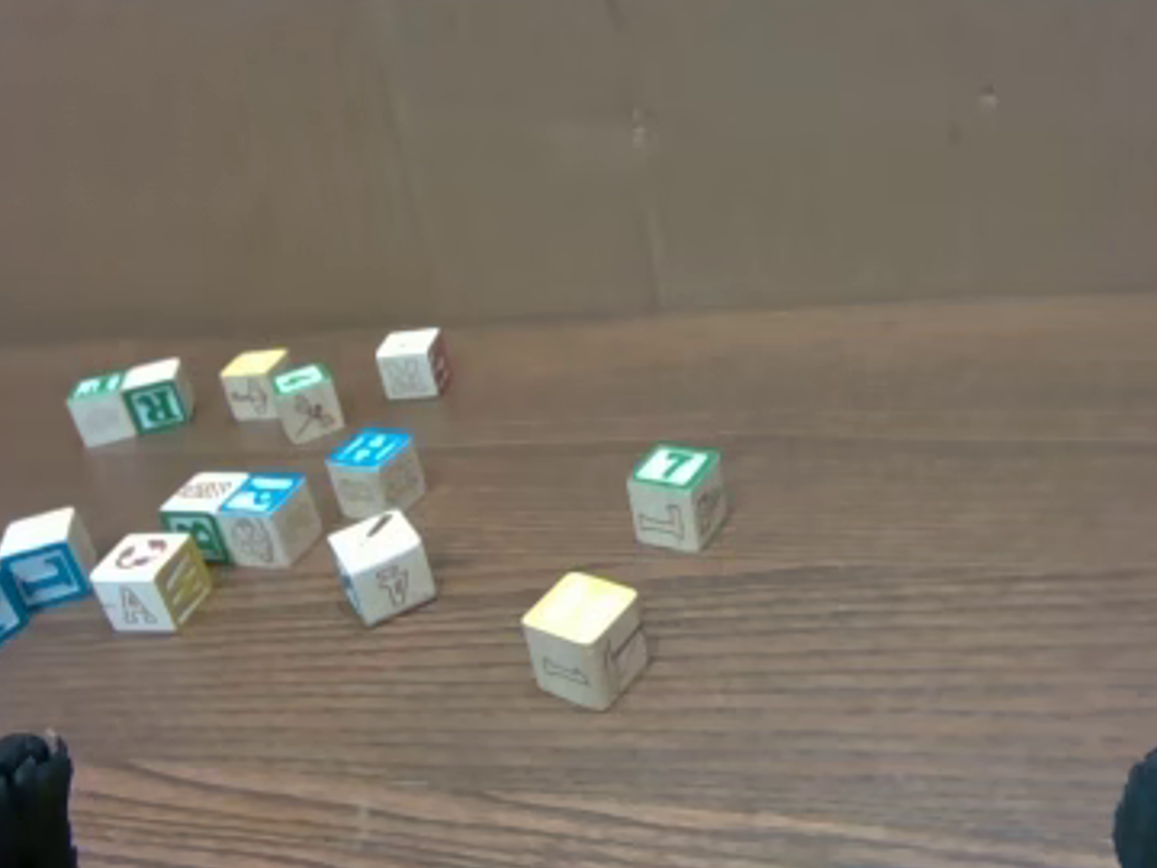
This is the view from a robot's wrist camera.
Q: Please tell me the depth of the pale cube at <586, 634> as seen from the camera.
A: 33.9 cm
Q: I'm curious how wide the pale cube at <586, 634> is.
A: 4.6 cm
